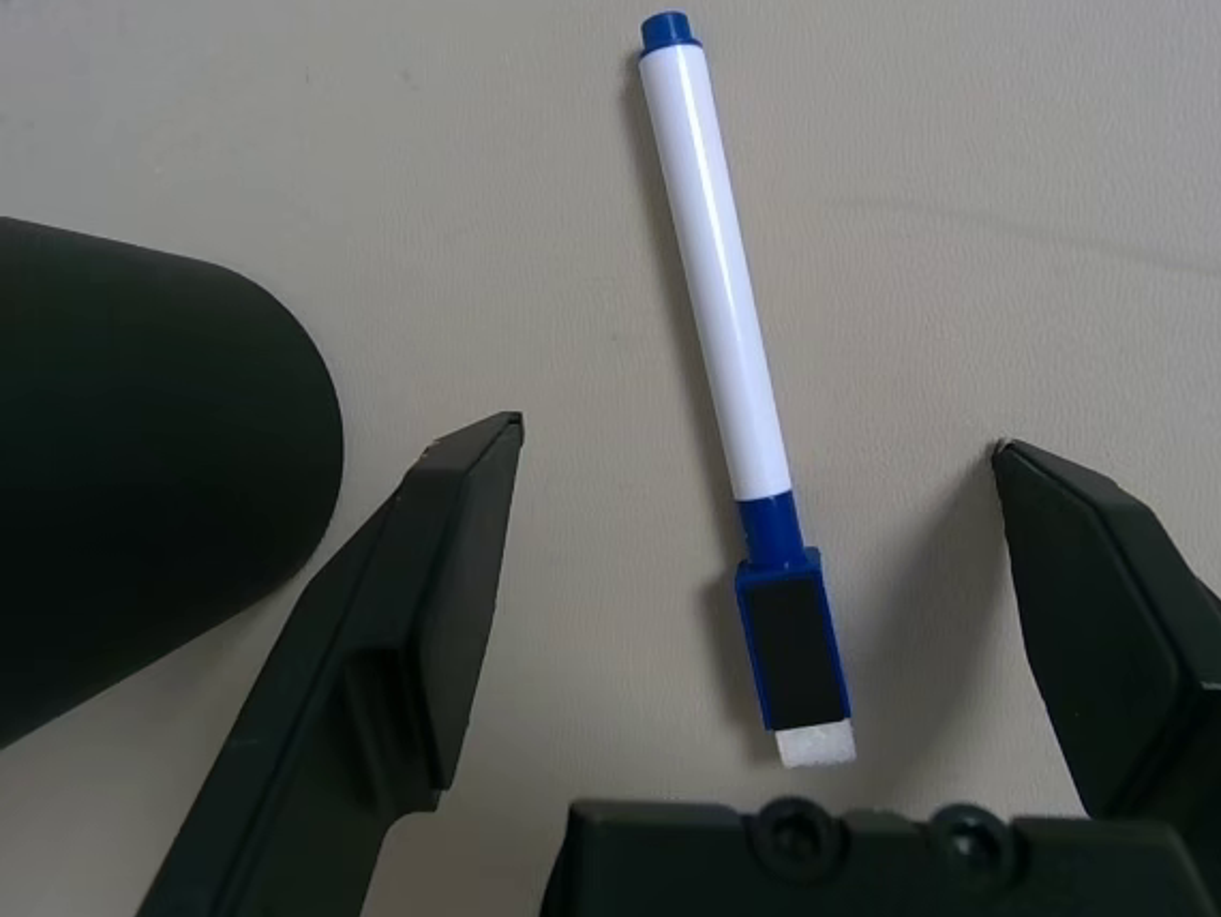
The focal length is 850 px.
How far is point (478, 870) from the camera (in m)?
0.15
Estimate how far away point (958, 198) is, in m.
0.13
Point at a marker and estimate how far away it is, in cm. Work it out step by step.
Location: (782, 603)
Edges: (665, 14), (815, 764)
Apparent size = √((815 − 665)² + (764 − 14)²) = 765 px
Physical size ≈ 11.7 cm
Depth = focal length × physical size / apparent size = 850 × 11.7 / 765 = 13.0 cm
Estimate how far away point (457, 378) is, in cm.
14.1
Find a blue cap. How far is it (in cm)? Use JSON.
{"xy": [669, 28], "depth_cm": 12.5}
